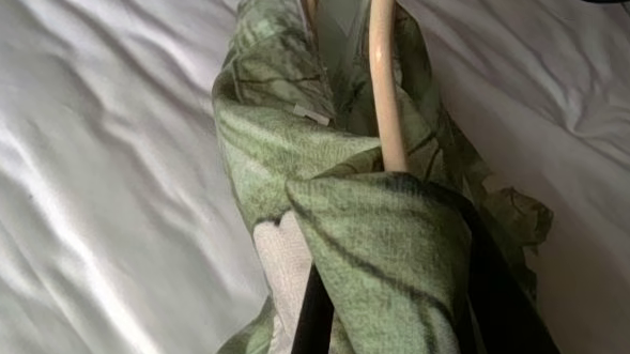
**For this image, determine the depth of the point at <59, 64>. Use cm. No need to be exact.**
The point at <59, 64> sits about 42 cm away.

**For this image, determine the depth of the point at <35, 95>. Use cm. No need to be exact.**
The point at <35, 95> sits about 40 cm away.

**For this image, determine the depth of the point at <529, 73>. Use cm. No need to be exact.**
The point at <529, 73> sits about 54 cm away.

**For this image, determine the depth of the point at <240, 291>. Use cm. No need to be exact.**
The point at <240, 291> sits about 38 cm away.

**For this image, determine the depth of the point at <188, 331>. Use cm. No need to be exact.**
The point at <188, 331> sits about 36 cm away.

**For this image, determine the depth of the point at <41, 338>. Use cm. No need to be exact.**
The point at <41, 338> sits about 34 cm away.

